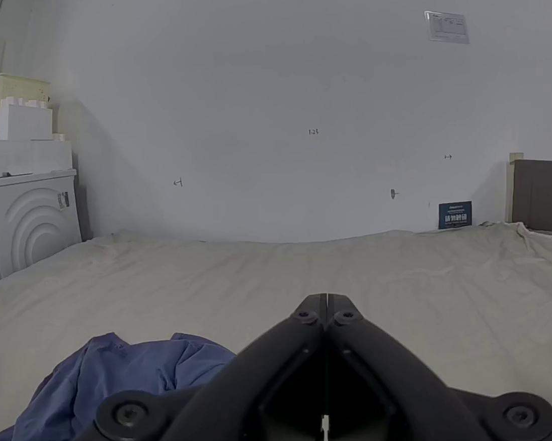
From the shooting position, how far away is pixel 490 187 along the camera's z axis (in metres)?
1.072

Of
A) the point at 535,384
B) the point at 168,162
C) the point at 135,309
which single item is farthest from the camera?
the point at 168,162

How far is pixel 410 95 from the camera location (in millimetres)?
1048

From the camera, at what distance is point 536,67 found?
87.6cm

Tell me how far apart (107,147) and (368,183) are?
132.5 cm

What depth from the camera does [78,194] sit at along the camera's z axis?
1402mm

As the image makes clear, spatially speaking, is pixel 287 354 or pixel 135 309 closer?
pixel 287 354

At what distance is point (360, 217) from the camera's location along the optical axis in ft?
3.944

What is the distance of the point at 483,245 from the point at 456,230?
9.31 inches

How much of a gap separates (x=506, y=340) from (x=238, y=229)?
1.102 meters

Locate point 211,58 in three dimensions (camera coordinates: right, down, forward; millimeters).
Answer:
(-322, -722, 1148)

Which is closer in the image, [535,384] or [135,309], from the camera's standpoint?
[535,384]

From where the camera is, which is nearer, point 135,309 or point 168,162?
point 135,309

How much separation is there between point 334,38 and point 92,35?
1.391 meters

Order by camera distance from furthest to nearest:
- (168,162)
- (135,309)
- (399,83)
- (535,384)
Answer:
(168,162)
(399,83)
(135,309)
(535,384)

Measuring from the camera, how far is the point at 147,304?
68.1 centimetres

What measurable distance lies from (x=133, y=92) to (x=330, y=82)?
3.224 feet

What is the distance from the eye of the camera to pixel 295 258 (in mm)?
993

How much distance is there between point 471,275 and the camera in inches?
25.75

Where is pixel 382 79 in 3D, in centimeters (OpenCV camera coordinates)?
(44.7, -60.1, 105.3)

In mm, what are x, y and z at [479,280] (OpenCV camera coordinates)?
(524, 181, 619)

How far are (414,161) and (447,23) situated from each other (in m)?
0.706

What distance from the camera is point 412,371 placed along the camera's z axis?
2.47 inches
